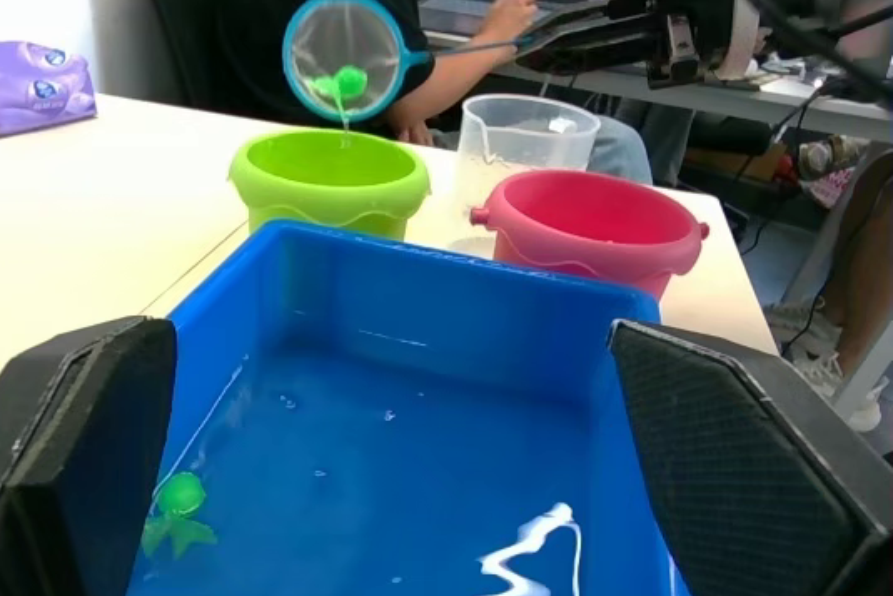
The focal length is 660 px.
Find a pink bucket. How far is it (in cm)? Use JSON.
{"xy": [623, 231], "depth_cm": 40.2}
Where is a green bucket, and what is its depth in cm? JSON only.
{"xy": [349, 197], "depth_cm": 33.8}
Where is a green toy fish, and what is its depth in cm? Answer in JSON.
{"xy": [182, 494], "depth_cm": 24.5}
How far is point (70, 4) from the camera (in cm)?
80.9
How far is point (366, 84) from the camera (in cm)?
41.6
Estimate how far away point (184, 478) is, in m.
0.250
